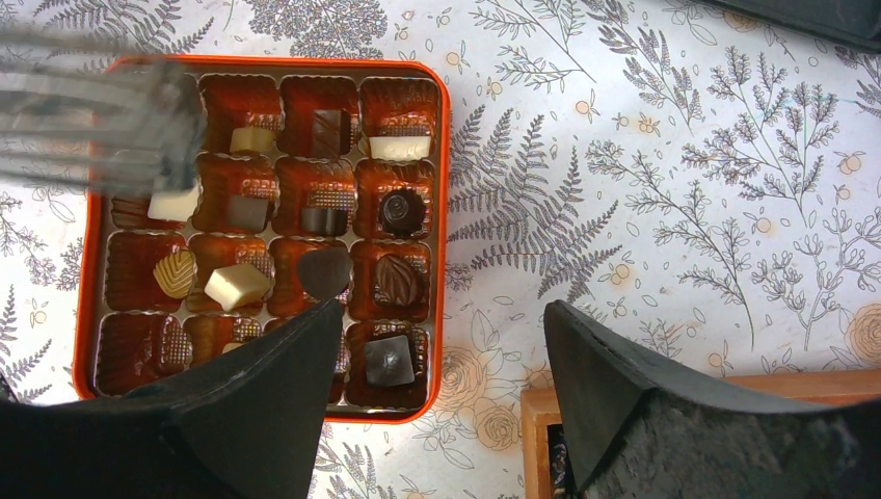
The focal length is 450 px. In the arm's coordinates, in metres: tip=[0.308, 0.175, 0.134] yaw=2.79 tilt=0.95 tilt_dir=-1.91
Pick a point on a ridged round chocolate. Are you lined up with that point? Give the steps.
Ridged round chocolate: pixel (402, 205)
Spot straight below the gripper: (446, 303)
Offset right in the picture ≈ -0.026 m
Offset up in the picture ≈ 0.056 m
Picture right, in the arm's axes = (cos(yaw), sin(yaw)) = (cos(2.79), sin(2.79)) = (-0.939, 0.344)
Picture up, in the arm's axes = (-sin(yaw), cos(yaw)) = (-0.344, -0.939)
Move = offset right · picture right + offset up · picture up = -0.026 · (-0.939, 0.344) + 0.056 · (-0.344, -0.939) = (0.005, -0.062) m
Goal = tip + move = (0.308, 0.175) + (0.005, -0.062) = (0.313, 0.113) m
Length of the move = √(0.005² + (-0.062)²) = 0.062 m
Lined up (within 0.02 m)? 0.062 ≥ 0.02, so no
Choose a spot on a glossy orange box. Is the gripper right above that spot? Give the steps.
Glossy orange box: pixel (148, 333)
Spot straight below the gripper: (446, 303)
Offset right in the picture ≈ -0.170 m
Offset up in the picture ≈ -0.018 m
Picture right, in the arm's axes = (cos(yaw), sin(yaw)) = (cos(2.79), sin(2.79)) = (-0.939, 0.344)
Picture up, in the arm's axes = (-sin(yaw), cos(yaw)) = (-0.344, -0.939)
Move = offset right · picture right + offset up · picture up = -0.170 · (-0.939, 0.344) + (-0.018) · (-0.344, -0.939) = (0.166, -0.042) m
Goal = tip + move = (0.308, 0.175) + (0.166, -0.042) = (0.474, 0.133) m
Length of the move = √(0.166² + (-0.042)²) = 0.171 m
Lined up (within 0.02 m)? 0.171 ≥ 0.02, so no
